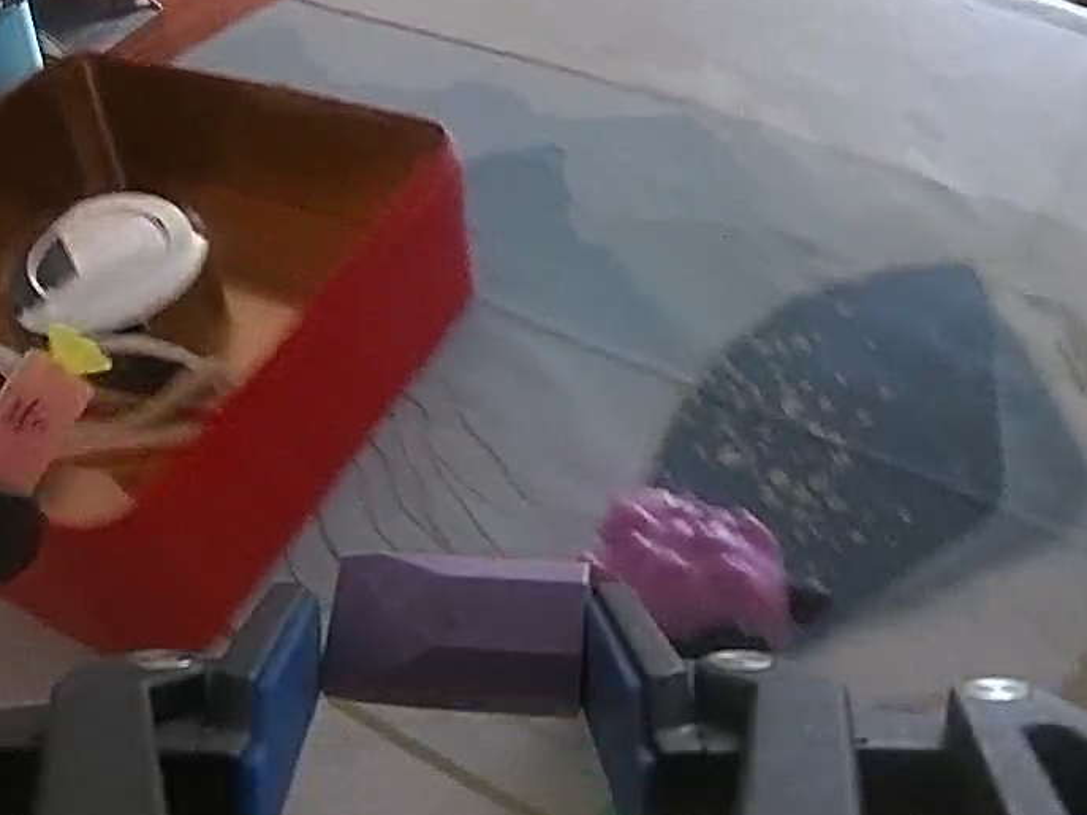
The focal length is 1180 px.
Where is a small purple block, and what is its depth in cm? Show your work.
Location: (421, 630)
Opposite edges: (453, 707), (458, 557)
Span in the image = √((458 − 453)² + (707 − 557)²) = 150 px
Physical span ≈ 1.9 cm
Depth = focal length × physical span ÷ span in the image = 1180 × 1.9 ÷ 150 = 14.9 cm
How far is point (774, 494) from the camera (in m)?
0.328
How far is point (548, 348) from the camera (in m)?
0.380
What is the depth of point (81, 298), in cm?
37.1
